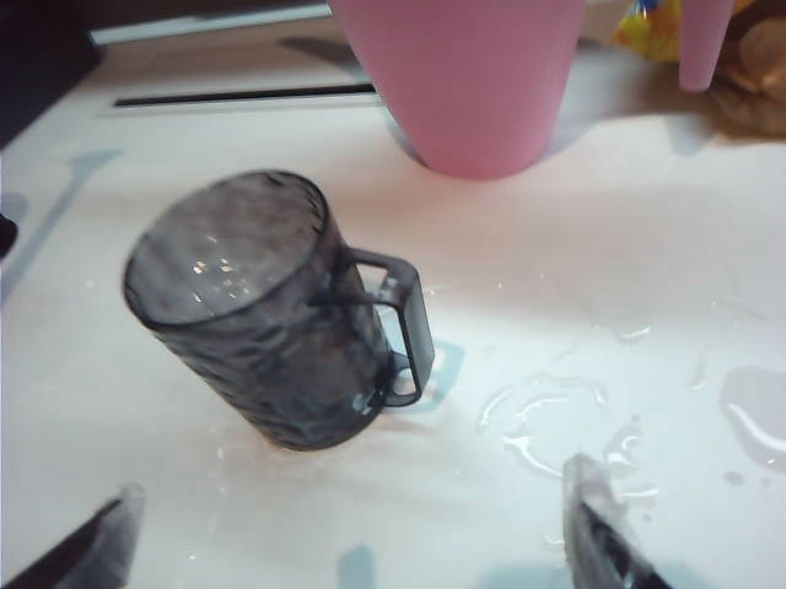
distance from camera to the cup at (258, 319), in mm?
178 millimetres
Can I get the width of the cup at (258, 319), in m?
0.074 metres
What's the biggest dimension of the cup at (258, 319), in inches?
5.0 inches
